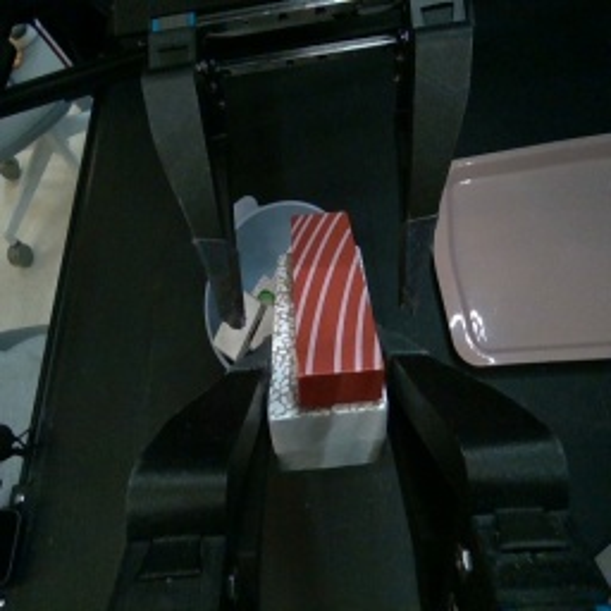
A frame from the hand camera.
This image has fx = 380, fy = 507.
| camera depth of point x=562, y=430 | 0.276 meters |
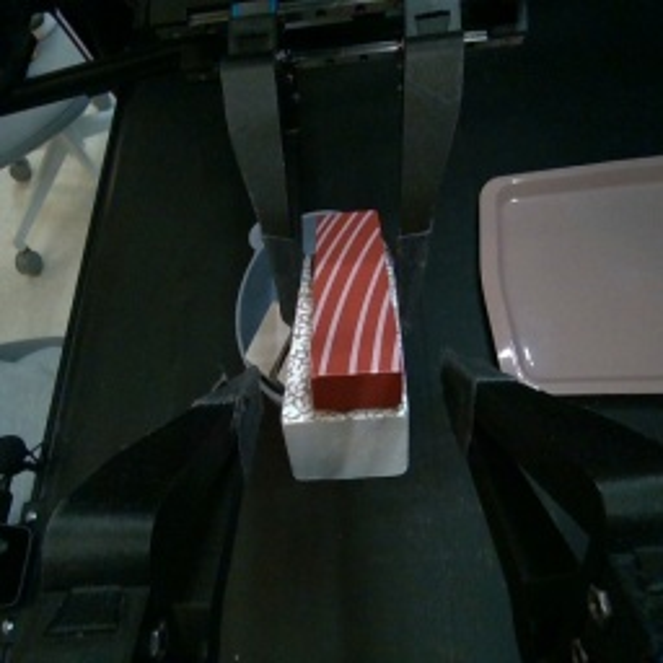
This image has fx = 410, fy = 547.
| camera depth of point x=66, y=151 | 1.760 meters |
